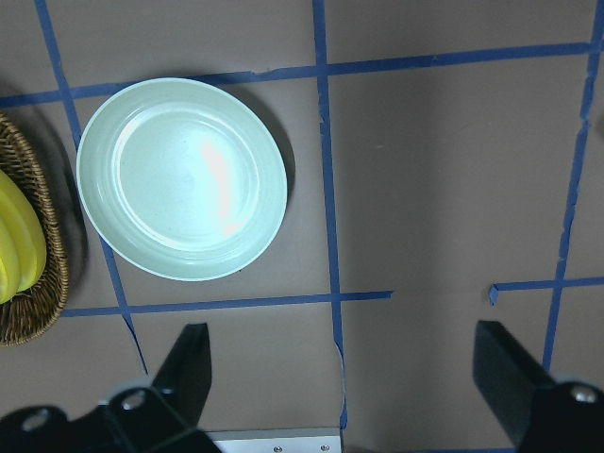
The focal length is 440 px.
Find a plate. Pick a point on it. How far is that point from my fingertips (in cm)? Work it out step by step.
Where the fingertips would meet: at (341, 332), depth ≈ 15.9 cm
Plate: at (181, 172), depth ≈ 42.4 cm
Forward = object depth − fingertip depth = 42.4 − 15.9 = 26.5 cm
Right of the fingertips ≈ -13.4 cm
Down from the fingertips ≈ -9.0 cm
Total distance = √(forward² + right² + down²) = √(26.5² + (-13.4)² + (-9.0)²) = 31.0 cm
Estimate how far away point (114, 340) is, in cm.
50.9
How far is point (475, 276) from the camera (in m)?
0.47
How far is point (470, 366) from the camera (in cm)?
51.0
